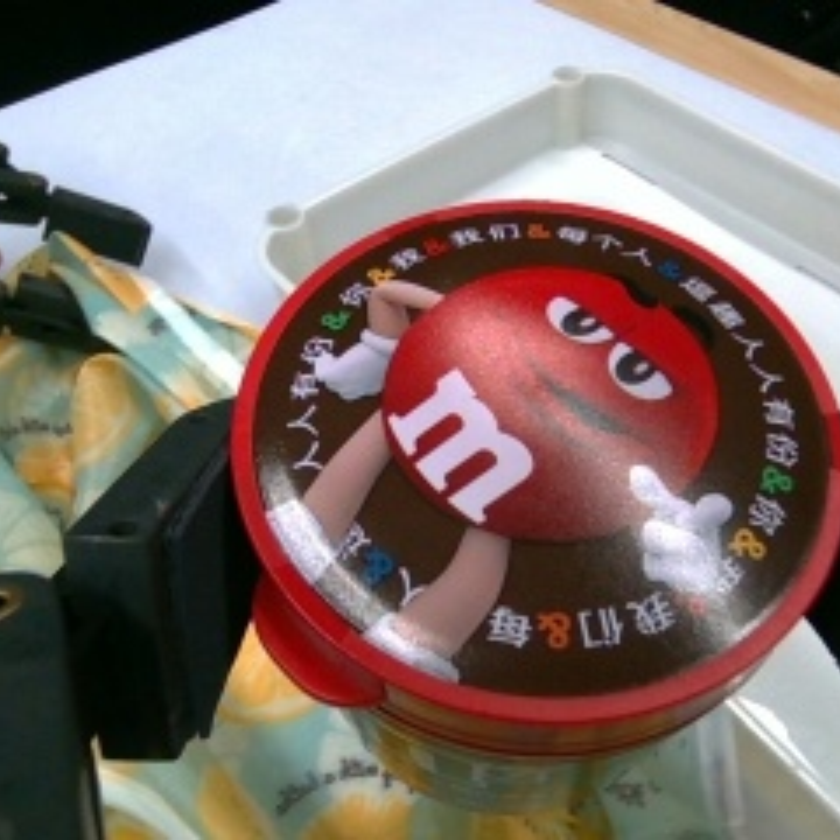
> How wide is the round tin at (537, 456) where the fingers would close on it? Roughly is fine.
6 cm
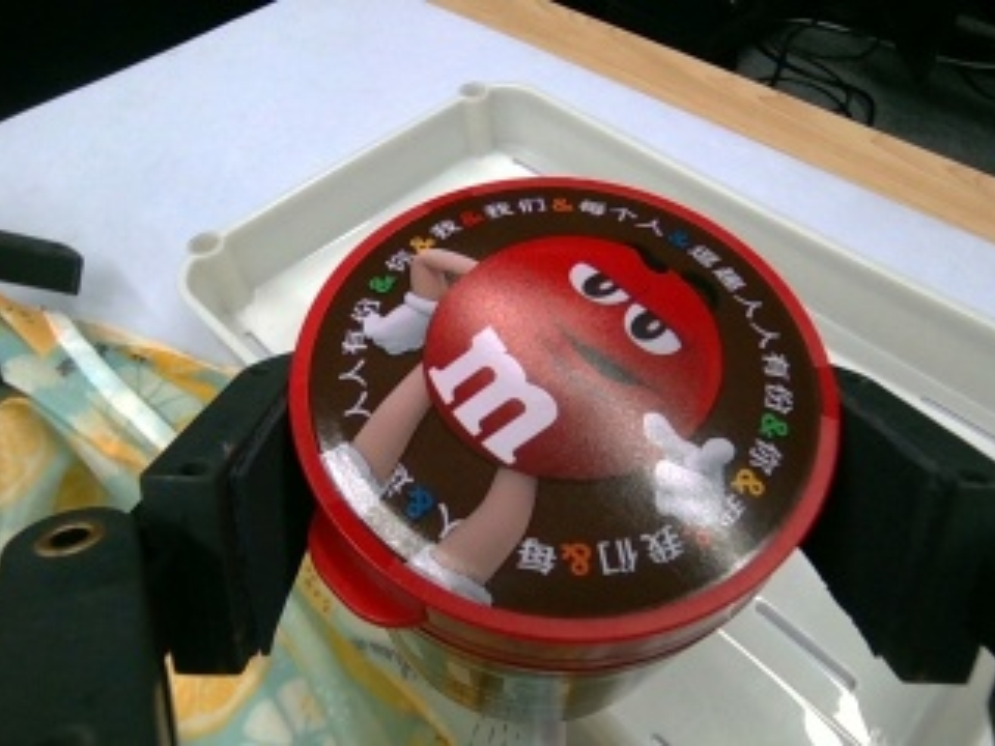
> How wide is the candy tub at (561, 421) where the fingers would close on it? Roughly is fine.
7 cm
